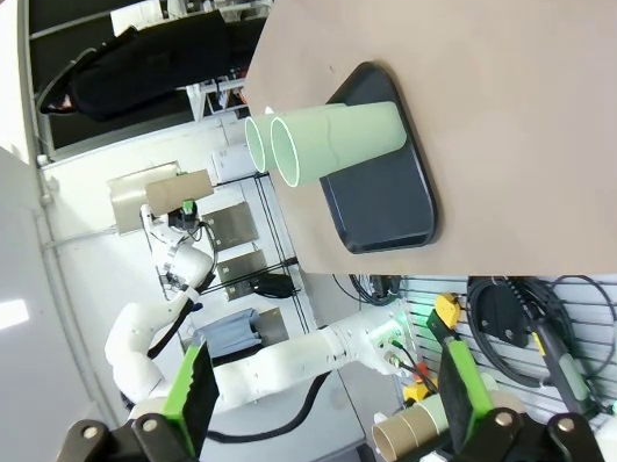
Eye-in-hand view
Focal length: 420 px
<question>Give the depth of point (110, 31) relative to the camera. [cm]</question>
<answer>391.3 cm.</answer>
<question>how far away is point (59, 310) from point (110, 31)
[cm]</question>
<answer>294.4 cm.</answer>
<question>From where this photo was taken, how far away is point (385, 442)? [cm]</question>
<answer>68.2 cm.</answer>
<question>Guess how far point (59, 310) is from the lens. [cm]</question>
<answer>336.7 cm.</answer>
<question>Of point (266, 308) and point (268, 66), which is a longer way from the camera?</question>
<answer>Point (266, 308).</answer>
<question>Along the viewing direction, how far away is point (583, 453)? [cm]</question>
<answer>7.7 cm.</answer>
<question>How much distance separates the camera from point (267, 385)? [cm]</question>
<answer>92.1 cm.</answer>
